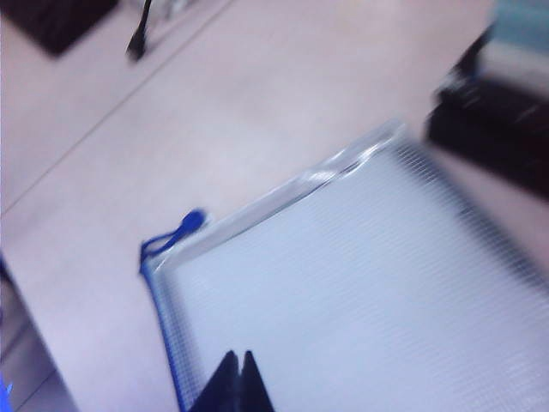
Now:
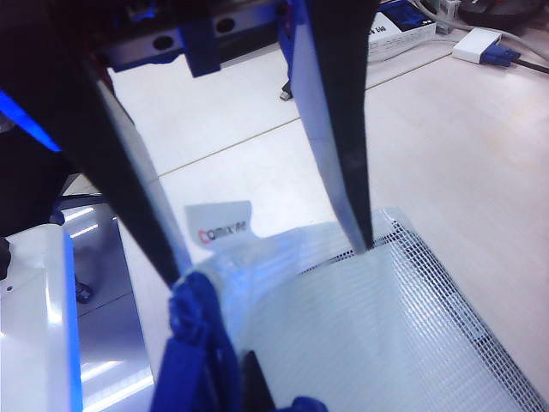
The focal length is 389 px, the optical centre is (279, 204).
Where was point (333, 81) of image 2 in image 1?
moved
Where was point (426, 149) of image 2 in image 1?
[281, 56]
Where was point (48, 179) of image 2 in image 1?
out of view
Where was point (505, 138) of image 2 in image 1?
[353, 13]
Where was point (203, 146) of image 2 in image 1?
[64, 143]
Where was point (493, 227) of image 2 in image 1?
[358, 110]
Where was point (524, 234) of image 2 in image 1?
[388, 104]
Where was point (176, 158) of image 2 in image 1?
[40, 167]
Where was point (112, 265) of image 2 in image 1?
hidden
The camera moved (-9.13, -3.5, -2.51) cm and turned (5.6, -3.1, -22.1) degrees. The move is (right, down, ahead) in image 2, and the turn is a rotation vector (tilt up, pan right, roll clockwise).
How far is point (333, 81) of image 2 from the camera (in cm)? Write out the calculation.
In image 1: it moved, so can't triangulate
Depth ≈ 10.1 cm
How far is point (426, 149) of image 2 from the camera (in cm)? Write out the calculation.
In image 1: (281, 56)
Lens distortion: small
Without the rotation = (281, 56) rotated by (-5.6, 3.1, 22.1) degrees = (348, 112)
Shift in x = 348 - 426 = -78 px
Pixels from centre = 348 - 279 = 69 px
Depth = (focal length * move right - pixels from centre * move ahead) / shift = (389 * (-9.13) - 69 * (-2.51)) / (-78) = (-3551.57 - (-173.19)) / (-78) = -3378.38 / (-78) = 43.3 cm
